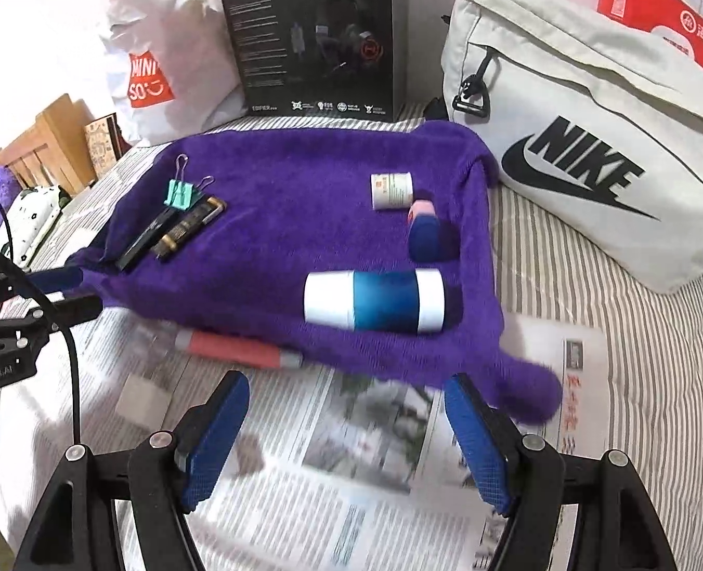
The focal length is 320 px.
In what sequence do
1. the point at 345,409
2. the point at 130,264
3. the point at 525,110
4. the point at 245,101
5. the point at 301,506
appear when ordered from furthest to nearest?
the point at 245,101 > the point at 130,264 > the point at 525,110 > the point at 345,409 > the point at 301,506

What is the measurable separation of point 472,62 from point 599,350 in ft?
0.827

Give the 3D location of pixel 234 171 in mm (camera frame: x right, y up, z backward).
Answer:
(-124, 122, -312)

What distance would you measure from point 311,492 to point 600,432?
6.94 inches

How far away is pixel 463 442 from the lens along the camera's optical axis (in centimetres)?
9.1

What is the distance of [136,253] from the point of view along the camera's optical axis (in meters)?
0.243

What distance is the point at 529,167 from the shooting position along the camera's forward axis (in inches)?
9.09

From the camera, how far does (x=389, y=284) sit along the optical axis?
17.1cm

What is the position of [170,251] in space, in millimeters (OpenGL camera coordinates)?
(-156, 30, -244)

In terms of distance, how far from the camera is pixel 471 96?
233 mm

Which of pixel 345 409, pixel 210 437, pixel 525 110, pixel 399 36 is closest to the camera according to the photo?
pixel 210 437

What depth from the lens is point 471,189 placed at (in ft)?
0.758

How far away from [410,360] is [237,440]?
10.9cm

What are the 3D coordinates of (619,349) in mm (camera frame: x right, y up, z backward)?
(199, -46, -172)

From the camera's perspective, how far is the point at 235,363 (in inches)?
7.60

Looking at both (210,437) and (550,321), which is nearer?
(210,437)

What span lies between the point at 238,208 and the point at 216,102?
228 mm

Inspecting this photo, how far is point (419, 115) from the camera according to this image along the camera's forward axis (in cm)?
37.6

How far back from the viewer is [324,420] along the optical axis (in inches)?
6.67

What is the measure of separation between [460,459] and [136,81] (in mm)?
522

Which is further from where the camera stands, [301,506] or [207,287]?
[207,287]

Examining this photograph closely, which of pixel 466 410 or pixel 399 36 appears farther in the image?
pixel 399 36

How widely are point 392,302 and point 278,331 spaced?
64mm
